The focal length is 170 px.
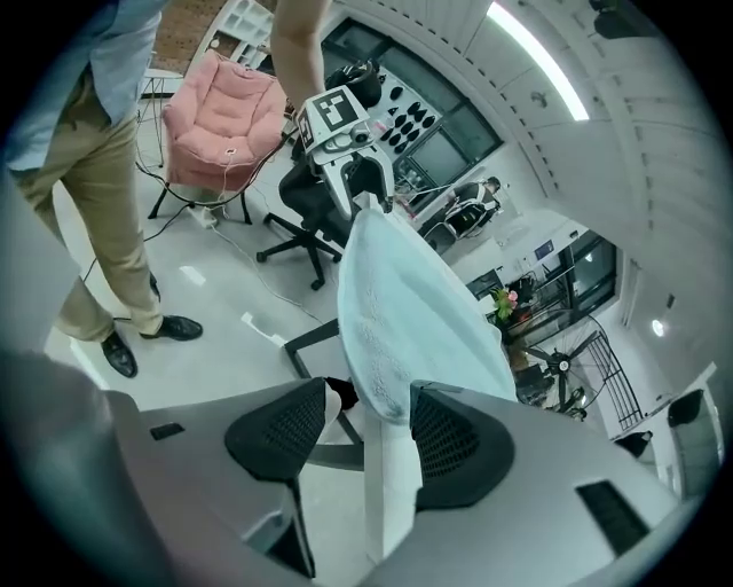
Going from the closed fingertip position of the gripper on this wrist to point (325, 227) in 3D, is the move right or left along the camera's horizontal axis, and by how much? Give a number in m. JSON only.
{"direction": "left", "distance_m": 0.190}

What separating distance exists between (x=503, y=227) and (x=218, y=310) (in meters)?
3.491

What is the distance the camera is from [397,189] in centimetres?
274.1

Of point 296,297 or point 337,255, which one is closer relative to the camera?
point 296,297

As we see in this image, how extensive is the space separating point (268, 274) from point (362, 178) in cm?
85.8

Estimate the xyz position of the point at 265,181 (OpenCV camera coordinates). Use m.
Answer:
(-0.951, -1.069, 1.297)

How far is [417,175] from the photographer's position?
8.526 feet

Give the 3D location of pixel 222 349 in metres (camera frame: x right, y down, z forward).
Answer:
(-0.599, 0.217, 0.578)

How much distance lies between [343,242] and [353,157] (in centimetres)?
59.7

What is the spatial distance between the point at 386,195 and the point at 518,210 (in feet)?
10.447

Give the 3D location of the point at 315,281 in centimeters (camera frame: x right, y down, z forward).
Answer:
(-33.5, -9.8, 108.7)

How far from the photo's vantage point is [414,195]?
275.2cm

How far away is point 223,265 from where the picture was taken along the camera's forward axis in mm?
743

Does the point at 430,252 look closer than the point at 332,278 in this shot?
Yes

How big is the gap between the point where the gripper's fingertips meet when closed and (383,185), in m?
0.279

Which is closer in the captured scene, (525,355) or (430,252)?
(430,252)

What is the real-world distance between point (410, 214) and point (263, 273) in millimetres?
2461

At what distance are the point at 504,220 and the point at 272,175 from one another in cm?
321.7

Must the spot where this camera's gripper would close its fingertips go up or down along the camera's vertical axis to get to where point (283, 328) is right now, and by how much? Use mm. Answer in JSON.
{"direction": "down", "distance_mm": 106}

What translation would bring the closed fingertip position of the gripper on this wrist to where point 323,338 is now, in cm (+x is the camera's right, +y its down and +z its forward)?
(-14.6, 9.4, 47.8)

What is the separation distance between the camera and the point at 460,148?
2.195 m

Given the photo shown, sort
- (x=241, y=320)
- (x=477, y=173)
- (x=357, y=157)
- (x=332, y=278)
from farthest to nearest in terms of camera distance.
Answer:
1. (x=477, y=173)
2. (x=332, y=278)
3. (x=241, y=320)
4. (x=357, y=157)

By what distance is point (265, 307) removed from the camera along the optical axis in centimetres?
80.0

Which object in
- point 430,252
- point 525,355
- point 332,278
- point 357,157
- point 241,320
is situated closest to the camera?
point 357,157

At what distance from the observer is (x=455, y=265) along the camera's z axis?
9.017ft

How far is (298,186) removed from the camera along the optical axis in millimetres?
721

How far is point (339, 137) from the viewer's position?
197 millimetres
